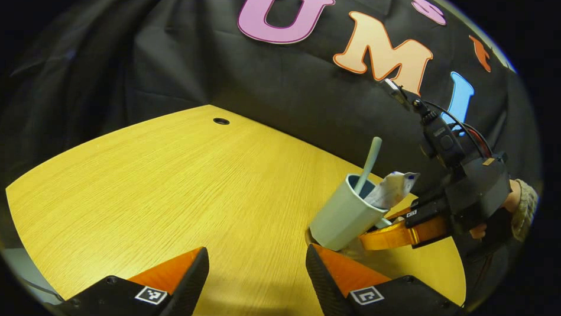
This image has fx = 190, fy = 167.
Operator: Work out how far the surface at (x=359, y=285) is from the camera's viewpoint. Reply in plain English.
Robot: Looks like 8.0 centimeters.
Operator: Work out how far the yellow wooden desktop at (x=165, y=191) is from the surface at (x=159, y=216). Reply in plain English.
Robot: Approximately 5.4 centimeters.
Operator: What depth does the camera see the yellow wooden desktop at (x=165, y=191) at? Reply in plain English.
Robot: Approximately 23.9 centimeters.
Operator: camera to the surface at (x=315, y=212) distance pls
Reply in plain English.
Robot: It's roughly 33.5 centimeters from the lens.
Operator: i need the depth for the pale cup at (x=344, y=218)
Reply in plain English.
Robot: Approximately 22.1 centimeters.
Operator: Which is the closer of the two, the surface at (x=116, y=161) or the surface at (x=159, y=216)? Reply in plain English.
Robot: The surface at (x=159, y=216) is closer to the camera.
